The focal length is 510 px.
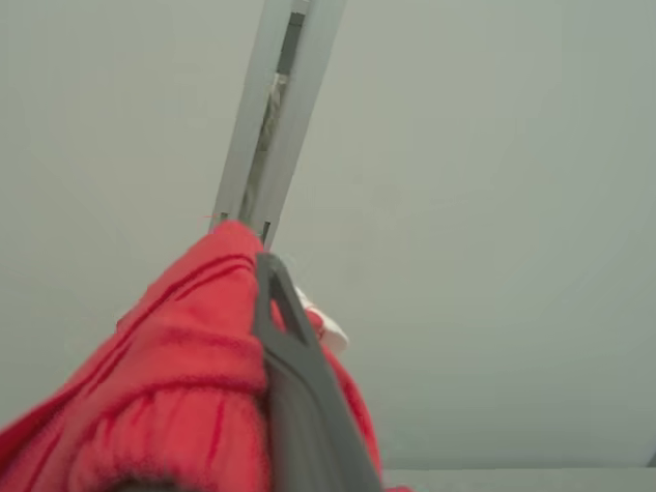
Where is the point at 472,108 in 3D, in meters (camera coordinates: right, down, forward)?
(0.174, -0.169, 0.681)

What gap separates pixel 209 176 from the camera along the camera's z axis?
59.6 cm

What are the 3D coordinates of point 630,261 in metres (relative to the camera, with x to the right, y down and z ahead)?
(0.448, 0.025, 0.854)

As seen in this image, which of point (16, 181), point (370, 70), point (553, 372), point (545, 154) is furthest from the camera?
point (553, 372)

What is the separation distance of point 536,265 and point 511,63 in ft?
0.952

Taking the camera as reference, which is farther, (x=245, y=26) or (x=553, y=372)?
(x=553, y=372)

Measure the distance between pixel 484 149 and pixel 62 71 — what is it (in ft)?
1.697

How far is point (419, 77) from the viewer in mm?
638

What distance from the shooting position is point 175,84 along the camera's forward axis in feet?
1.796

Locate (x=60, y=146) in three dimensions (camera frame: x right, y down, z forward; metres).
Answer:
(-0.289, -0.110, 0.521)

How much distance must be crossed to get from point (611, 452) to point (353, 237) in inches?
26.81

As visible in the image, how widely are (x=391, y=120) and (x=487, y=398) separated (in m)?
0.476

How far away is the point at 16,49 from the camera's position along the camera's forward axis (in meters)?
0.474

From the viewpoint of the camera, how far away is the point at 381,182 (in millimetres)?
680

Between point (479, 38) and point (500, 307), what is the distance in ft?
1.232

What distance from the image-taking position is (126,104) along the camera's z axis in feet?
1.752

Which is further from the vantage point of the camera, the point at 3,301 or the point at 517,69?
the point at 517,69

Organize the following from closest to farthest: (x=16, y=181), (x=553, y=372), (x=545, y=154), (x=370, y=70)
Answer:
(x=16, y=181) < (x=370, y=70) < (x=545, y=154) < (x=553, y=372)

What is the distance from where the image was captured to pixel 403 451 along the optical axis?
2.735ft

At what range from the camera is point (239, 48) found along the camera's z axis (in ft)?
1.844

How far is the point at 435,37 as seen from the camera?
626mm

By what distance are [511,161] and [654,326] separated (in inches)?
16.63

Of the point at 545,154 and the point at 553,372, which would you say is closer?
the point at 545,154
